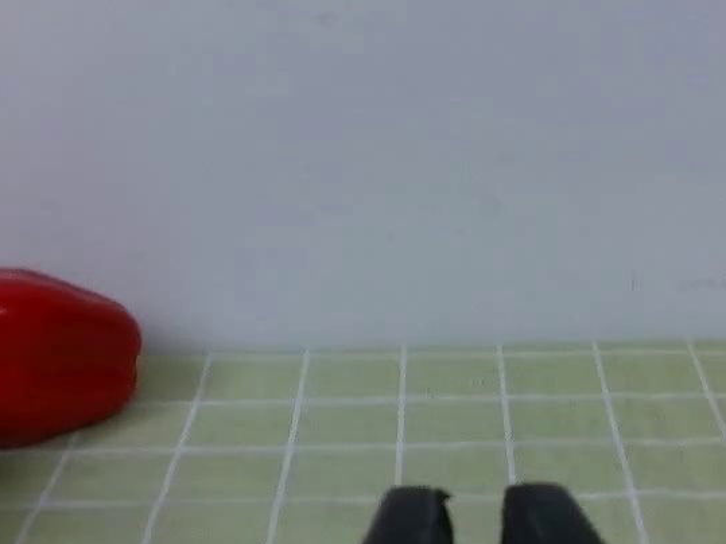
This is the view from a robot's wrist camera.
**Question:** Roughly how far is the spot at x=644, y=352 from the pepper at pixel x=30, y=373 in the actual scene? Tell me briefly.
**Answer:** Just about 11.1 inches.

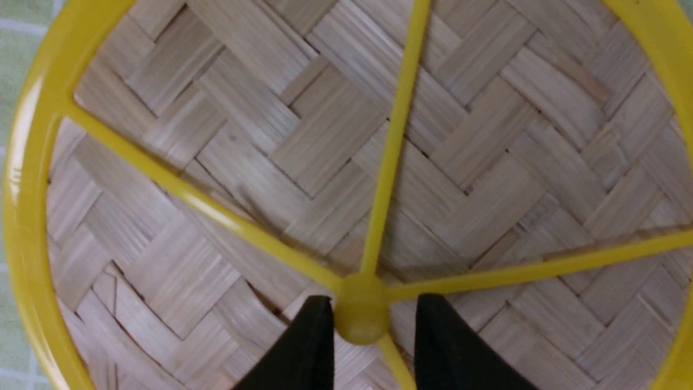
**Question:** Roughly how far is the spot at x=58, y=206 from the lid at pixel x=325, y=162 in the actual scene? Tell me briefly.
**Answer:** Just about 3.3 inches.

